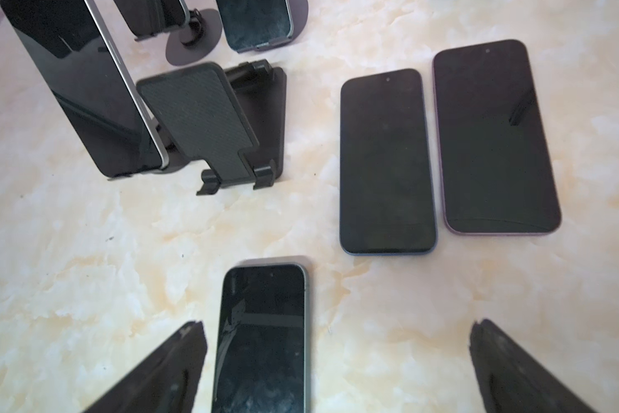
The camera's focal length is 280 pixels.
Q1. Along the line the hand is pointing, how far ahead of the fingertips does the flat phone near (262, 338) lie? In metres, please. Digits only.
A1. 0.071

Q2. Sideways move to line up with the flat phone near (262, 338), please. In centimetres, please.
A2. 5.1 left

